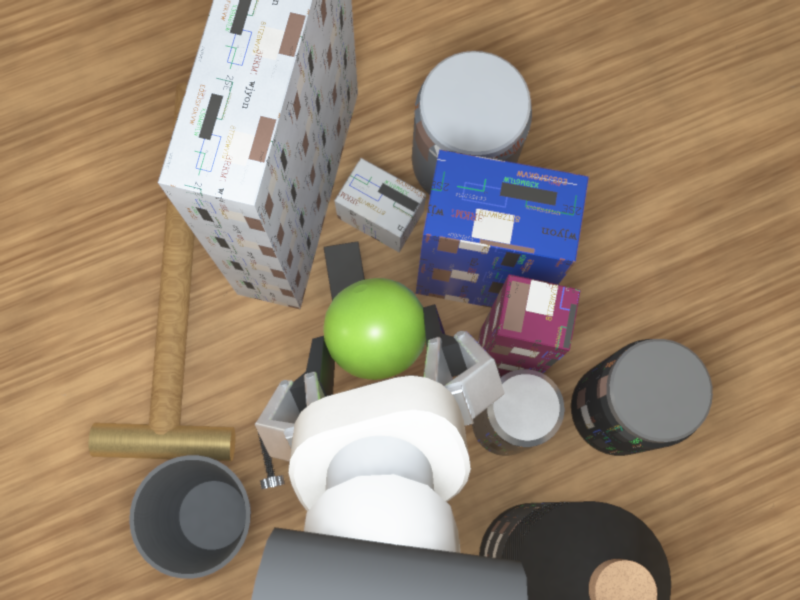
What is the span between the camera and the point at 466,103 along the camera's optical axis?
0.733m

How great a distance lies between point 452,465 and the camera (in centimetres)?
47.3

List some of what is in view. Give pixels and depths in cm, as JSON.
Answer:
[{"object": "box", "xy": [529, 325], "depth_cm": 62.2}, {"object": "jar", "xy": [470, 112], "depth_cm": 73.1}]

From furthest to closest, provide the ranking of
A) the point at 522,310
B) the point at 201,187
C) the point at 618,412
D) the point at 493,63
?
the point at 493,63, the point at 618,412, the point at 522,310, the point at 201,187

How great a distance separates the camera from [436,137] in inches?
28.67

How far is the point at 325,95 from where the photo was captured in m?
0.694

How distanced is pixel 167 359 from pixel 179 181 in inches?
11.11

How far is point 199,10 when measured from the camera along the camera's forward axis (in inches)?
34.74

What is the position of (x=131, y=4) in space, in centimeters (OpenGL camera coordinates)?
(-23.7, 26.1, -88.3)

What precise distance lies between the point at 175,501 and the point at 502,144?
370 millimetres

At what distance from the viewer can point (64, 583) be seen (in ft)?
2.568

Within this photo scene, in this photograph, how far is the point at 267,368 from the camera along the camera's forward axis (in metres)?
0.819

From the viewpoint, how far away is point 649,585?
1.598 ft

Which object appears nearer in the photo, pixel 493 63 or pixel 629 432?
pixel 629 432

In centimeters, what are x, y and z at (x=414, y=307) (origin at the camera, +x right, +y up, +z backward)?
(0.8, -0.4, -56.5)

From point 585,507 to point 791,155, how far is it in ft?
1.469

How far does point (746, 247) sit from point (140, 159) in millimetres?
520

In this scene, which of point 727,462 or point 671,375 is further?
point 727,462
